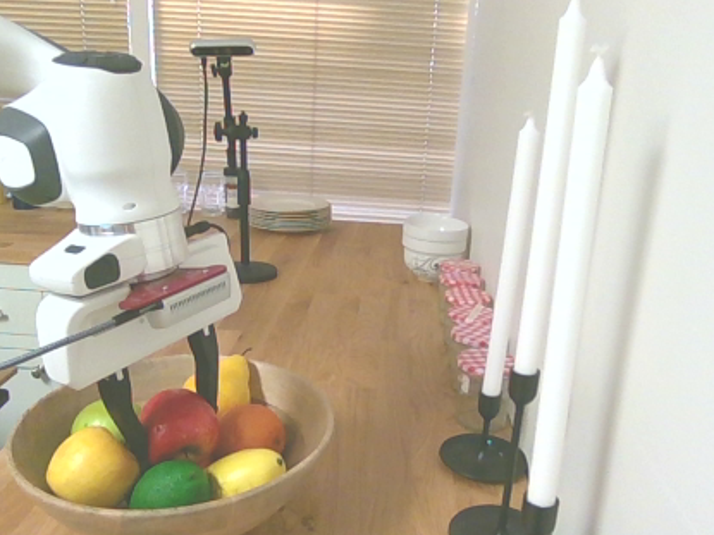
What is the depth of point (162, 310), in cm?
60.4
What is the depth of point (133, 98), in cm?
52.2
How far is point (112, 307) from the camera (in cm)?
56.6
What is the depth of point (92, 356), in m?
0.56
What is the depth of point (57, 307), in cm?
52.9
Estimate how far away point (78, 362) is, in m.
0.55
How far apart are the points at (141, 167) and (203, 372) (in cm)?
21.9
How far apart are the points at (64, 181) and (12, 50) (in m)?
0.23
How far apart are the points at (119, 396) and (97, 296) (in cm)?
10.1
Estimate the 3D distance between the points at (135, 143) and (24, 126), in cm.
9.6
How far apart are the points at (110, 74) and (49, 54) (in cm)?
23.2
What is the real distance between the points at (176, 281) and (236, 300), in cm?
7.6
